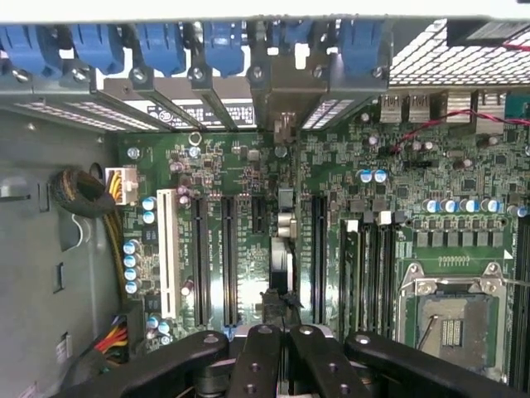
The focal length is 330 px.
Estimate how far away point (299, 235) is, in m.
0.207
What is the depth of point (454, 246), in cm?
22.4
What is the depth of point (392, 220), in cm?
21.3
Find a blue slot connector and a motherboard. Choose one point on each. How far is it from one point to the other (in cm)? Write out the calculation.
Blue slot connector: at (98, 45), depth ≈ 9.7 cm
Motherboard: at (394, 244), depth ≈ 22.3 cm
Gap in the image plane ≈ 15.8 cm
Depth gap = 22.3 − 9.7 = 12.6 cm
Total distance = √(gap in the image plane² + depth gap²) = √(15.8² + 12.6²) = 20.2 cm
